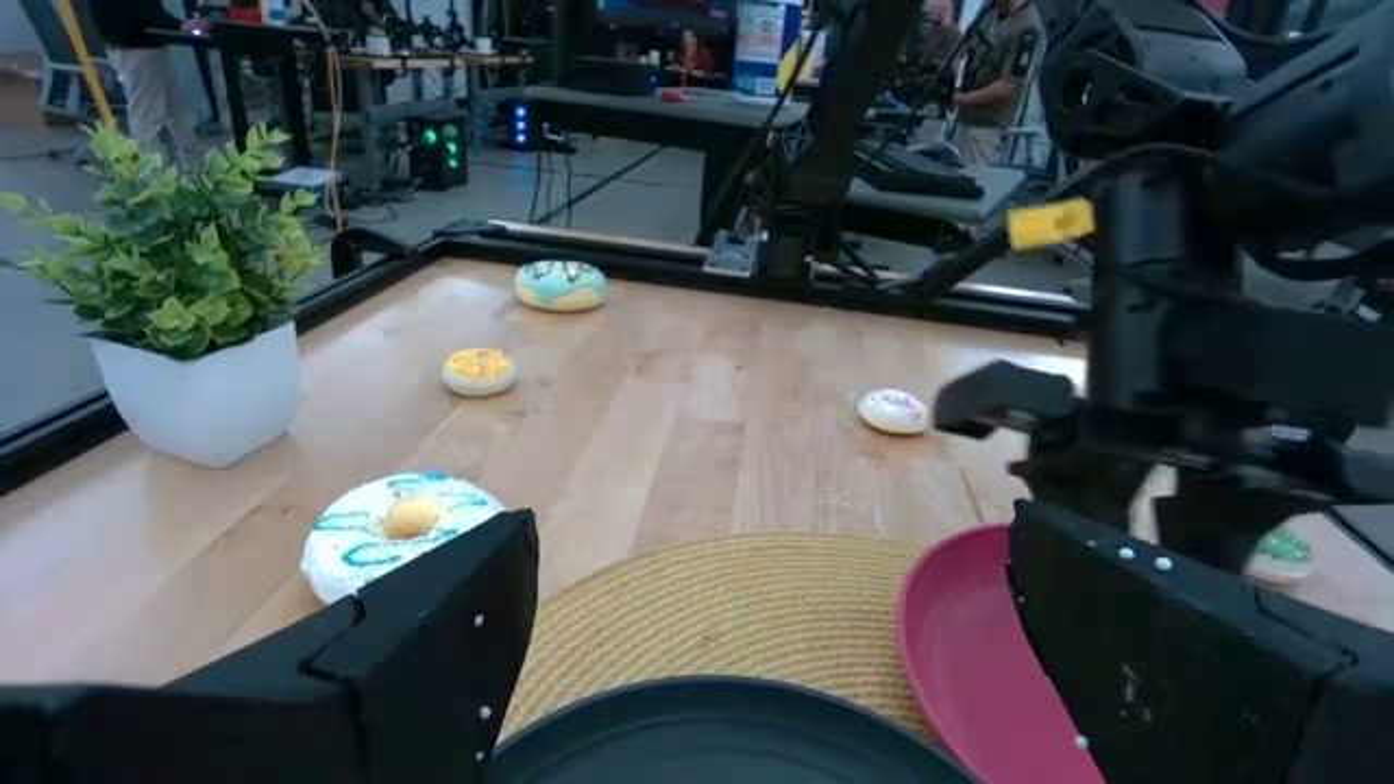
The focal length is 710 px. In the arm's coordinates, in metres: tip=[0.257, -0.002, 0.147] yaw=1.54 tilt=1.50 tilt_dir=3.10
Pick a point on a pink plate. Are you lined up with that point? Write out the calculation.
Pink plate: at (985, 693)
Where the gripper would land if it went straight down: below the image
Offset right in the image ≈ 0.122 m
Offset up in the image ≈ 0.121 m
Image right, in the arm's axes = (cos(yaw), sin(yaw)) = (cos(1.54), sin(1.54)) = (0.031, 1.000)
Image up, in the arm's axes = (-sin(yaw), cos(yaw)) = (-1.000, 0.031)
Move = offset right * image right + offset up * image up = 0.122 * (0.031, 1.000) + 0.121 * (-1.000, 0.031) = (-0.117, 0.126) m
New position = tip + move = (0.257, -0.002) + (-0.117, 0.126) = (0.140, 0.124) m
Length of the move = sqrt((-0.117)^2 + 0.126^2) = 0.172 m
Lined up (within 0.02 m)? 0.172 >= 0.02, so no
